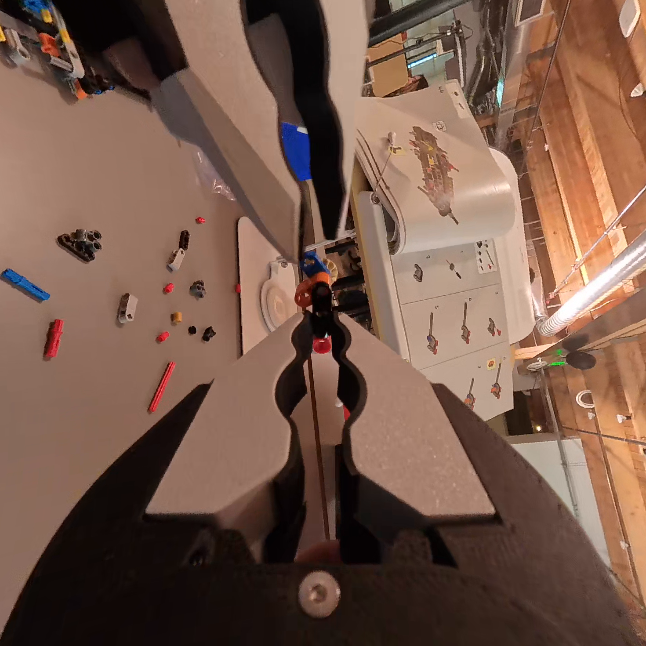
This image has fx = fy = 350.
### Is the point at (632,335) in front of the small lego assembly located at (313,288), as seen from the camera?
no

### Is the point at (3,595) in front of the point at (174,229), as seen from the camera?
yes

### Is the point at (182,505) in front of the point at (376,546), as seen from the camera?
yes

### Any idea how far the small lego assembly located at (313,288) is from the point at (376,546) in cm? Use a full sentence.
The distance of the small lego assembly located at (313,288) from the point at (376,546) is about 38.7 cm.

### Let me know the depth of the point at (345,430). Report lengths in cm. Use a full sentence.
From where the picture was taken, the point at (345,430) is about 7.9 cm away.

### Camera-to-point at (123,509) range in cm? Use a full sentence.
From where the picture was taken, the point at (123,509) is about 6.1 cm away.

